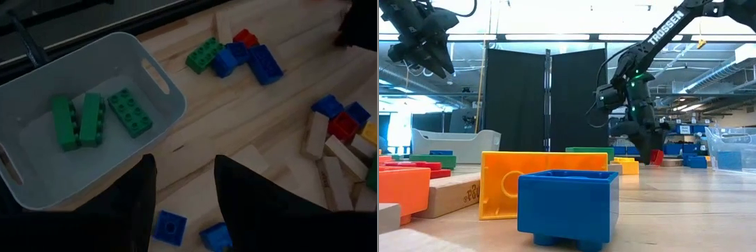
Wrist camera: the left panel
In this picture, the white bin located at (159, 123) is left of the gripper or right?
left
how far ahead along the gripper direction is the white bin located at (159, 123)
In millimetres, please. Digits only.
214
